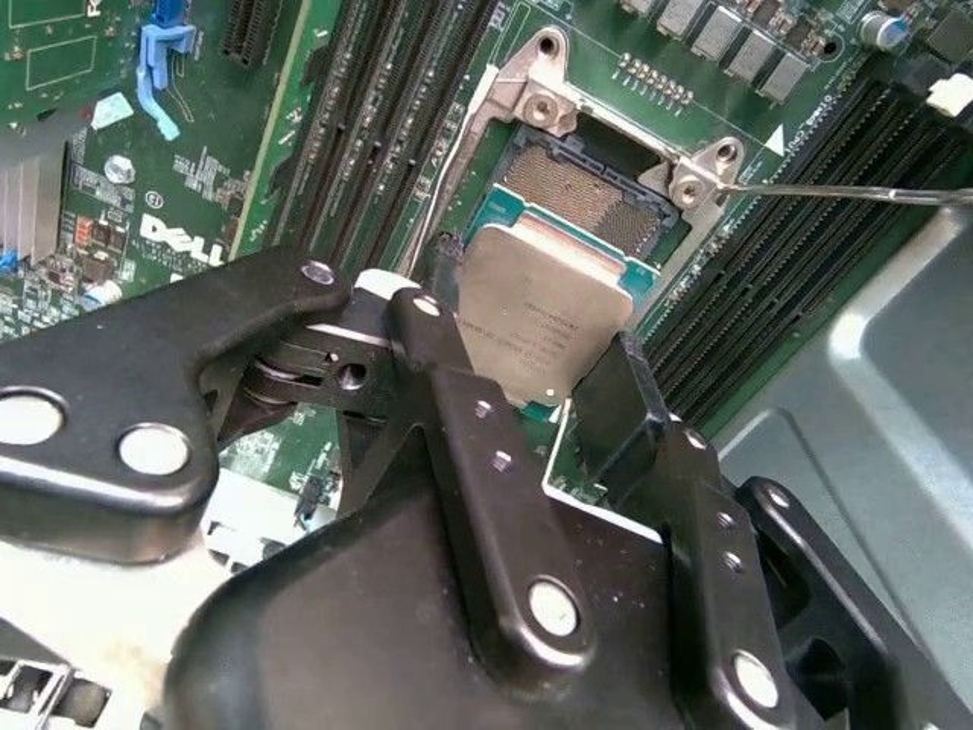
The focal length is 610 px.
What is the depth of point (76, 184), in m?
0.174
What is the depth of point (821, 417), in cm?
18.2
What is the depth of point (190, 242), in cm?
18.3
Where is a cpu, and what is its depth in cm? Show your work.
Location: (540, 312)
Edge pixels: (461, 267), (606, 348)
Size in pixels = √((606 - 461)² + (348 - 267)²) = 166 px
Physical size ≈ 4.2 cm
Distance from the camera = focal length × physical size / size in pixels = 610 × 4.2 / 166 = 15.4 cm
